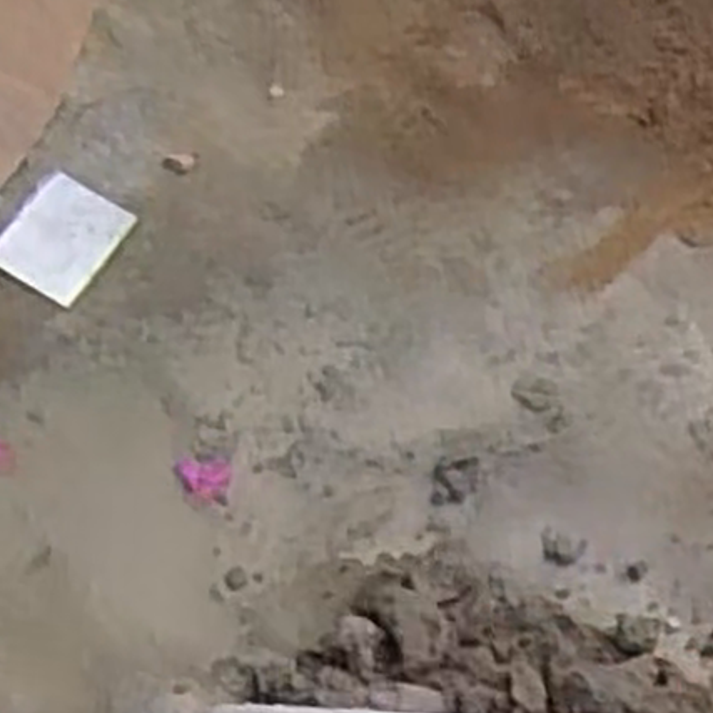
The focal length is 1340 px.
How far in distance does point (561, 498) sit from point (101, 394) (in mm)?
358

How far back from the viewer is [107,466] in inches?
39.68

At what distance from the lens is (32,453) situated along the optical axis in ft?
3.32

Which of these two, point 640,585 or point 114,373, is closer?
point 640,585

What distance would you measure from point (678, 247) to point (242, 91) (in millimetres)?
410

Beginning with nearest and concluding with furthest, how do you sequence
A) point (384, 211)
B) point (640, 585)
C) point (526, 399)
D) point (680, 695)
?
point (680, 695) → point (640, 585) → point (526, 399) → point (384, 211)

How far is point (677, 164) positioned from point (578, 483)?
348 millimetres

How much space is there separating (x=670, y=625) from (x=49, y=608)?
42.3 centimetres

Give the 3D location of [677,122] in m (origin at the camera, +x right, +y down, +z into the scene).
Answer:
(0.285, -0.208, 1.200)

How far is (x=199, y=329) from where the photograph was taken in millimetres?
1093

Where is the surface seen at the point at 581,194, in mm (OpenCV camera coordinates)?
(196, -142, 1177)

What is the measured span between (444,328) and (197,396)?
0.681 ft

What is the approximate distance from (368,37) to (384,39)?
0.054 feet

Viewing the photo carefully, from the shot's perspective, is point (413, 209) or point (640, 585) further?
point (413, 209)

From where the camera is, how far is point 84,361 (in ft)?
3.47

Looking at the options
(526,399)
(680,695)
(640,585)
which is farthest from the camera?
(526,399)

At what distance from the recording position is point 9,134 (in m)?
1.14

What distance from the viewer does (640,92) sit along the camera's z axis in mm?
1214

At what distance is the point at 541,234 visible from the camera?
1.15 metres

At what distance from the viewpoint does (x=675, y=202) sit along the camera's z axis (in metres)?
1.17

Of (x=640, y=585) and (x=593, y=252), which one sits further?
(x=593, y=252)

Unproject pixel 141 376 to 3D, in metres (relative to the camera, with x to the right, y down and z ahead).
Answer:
(-0.171, 0.016, 1.058)

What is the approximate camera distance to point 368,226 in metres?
1.17
